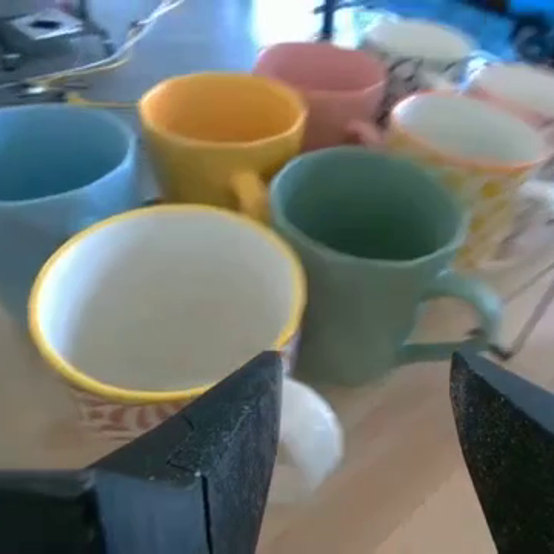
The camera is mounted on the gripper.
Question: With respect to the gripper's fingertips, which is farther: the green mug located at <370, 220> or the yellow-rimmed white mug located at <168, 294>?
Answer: the green mug

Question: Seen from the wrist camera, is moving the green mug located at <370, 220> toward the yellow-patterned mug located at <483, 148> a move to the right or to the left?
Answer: right

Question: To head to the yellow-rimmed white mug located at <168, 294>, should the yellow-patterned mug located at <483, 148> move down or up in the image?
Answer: down

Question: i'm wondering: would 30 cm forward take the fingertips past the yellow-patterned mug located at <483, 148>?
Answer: yep

